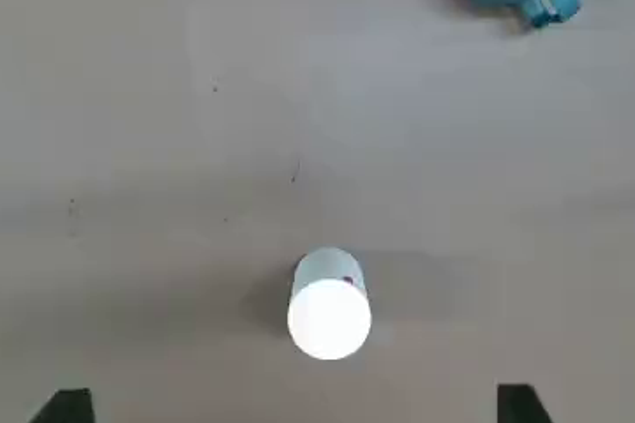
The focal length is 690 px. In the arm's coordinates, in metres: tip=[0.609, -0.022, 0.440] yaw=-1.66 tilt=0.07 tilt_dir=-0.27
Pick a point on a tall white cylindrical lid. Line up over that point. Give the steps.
Tall white cylindrical lid: pixel (330, 314)
Where the gripper would land: (325, 192)
Gap right in the image ≈ 0.005 m
Gap up in the image ≈ -0.075 m
Image right, in the arm's axes = (cos(yaw), sin(yaw)) = (cos(-1.66), sin(-1.66)) = (-0.089, -0.996)
Image up, in the arm's axes = (-sin(yaw), cos(yaw)) = (0.996, -0.089)
Move = gap right × image right + gap up × image up = 0.005 × (-0.089, -0.996) + (-0.075) × (0.996, -0.089) = (-0.075, 0.002) m
New position = tip + move = (0.609, -0.022) + (-0.075, 0.002) = (0.534, -0.020) m
Length of the move = √((-0.075)² + 0.002²) = 0.075 m
Lined up before the move (within 0.02 m)? 0.075 ≥ 0.02, so no
